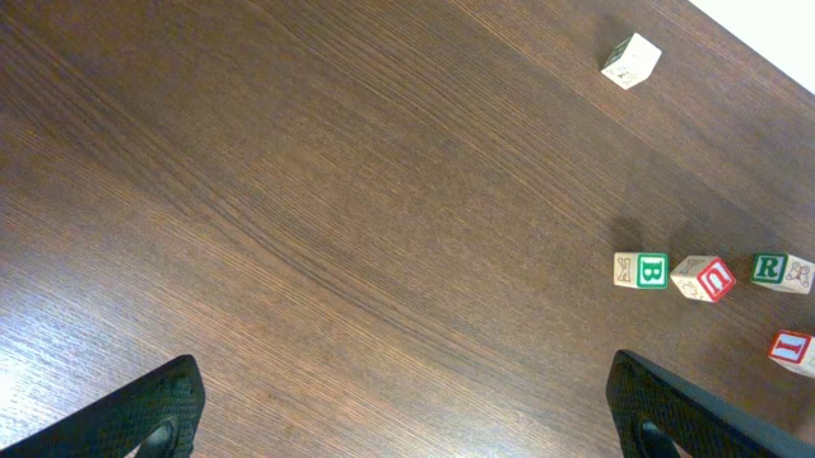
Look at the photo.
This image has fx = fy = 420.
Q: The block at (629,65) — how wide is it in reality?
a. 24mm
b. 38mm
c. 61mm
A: b
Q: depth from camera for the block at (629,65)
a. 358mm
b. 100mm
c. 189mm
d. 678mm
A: a
